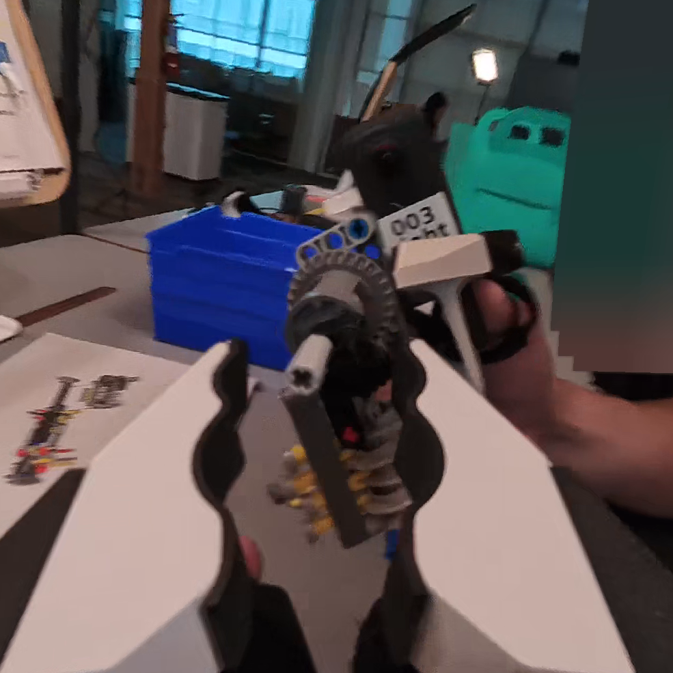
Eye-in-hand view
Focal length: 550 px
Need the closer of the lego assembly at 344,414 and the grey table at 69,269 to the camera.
Looking at the lego assembly at 344,414 and the grey table at 69,269, the camera sits closer to the lego assembly.

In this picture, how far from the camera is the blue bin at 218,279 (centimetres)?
The camera sees the blue bin at 218,279 at a depth of 50.8 centimetres.

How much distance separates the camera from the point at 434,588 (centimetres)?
From the viewpoint of this photo, the point at 434,588 is 6.9 centimetres away.

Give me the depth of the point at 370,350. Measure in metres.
Seen from the camera, the point at 370,350 lies at a depth of 0.150 metres.

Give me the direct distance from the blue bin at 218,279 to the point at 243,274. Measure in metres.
The distance from the blue bin at 218,279 to the point at 243,274 is 0.024 metres.

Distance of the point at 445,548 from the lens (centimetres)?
The depth of the point at 445,548 is 7.6 centimetres.

